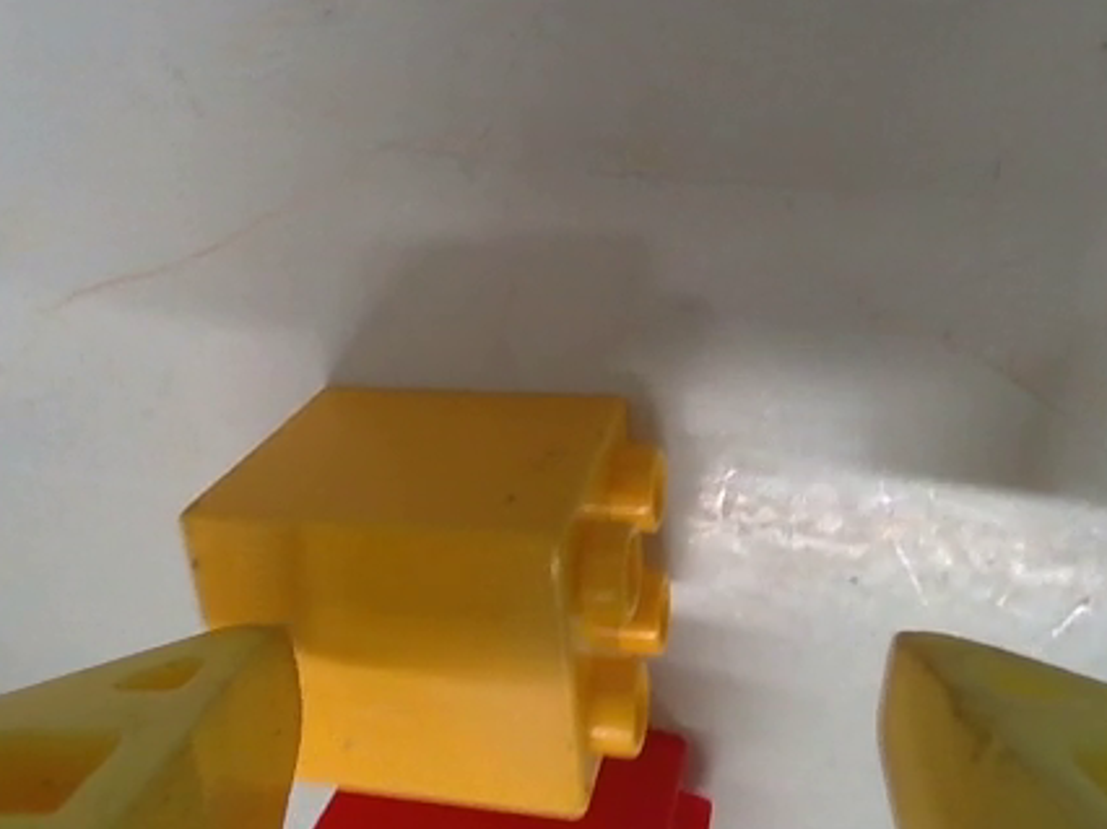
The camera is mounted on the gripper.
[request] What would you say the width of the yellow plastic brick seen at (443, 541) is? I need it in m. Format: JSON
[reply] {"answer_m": 0.048}
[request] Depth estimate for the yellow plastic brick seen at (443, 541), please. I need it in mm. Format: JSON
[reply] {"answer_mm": 92}
